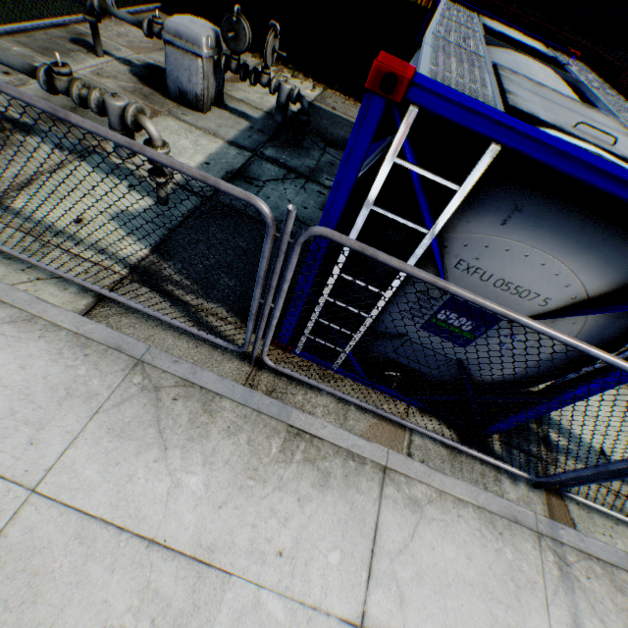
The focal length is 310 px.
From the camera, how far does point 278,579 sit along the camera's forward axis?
8.76ft

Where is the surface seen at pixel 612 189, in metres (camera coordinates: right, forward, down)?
(1.66, 1.74, -0.69)

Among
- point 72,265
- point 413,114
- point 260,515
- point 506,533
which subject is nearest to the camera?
point 413,114

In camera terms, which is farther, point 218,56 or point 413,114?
point 218,56

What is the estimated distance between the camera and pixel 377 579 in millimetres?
2861

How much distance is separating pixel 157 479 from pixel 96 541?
1.84 ft

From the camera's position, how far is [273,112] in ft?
25.7

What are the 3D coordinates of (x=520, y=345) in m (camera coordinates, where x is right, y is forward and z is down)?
(1.83, 2.78, 0.28)

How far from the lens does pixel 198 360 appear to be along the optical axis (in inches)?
141

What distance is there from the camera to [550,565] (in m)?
3.35

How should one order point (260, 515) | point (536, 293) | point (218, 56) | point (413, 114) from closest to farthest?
point (413, 114)
point (536, 293)
point (260, 515)
point (218, 56)

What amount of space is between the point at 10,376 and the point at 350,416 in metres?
3.46

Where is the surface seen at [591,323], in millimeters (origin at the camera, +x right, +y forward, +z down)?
(2214, 2508, 74)

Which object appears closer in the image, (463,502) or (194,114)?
(463,502)

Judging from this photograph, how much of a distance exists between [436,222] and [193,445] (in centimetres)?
294

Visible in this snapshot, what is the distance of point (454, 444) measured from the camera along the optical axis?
12.0 ft

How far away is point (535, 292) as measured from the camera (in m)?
2.38

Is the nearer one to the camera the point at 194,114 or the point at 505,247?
the point at 505,247

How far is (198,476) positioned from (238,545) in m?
0.68

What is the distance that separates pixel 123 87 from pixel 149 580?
8400mm

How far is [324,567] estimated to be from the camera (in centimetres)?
280

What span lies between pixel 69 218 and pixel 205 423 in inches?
135

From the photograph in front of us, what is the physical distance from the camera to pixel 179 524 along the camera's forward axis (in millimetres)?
2701
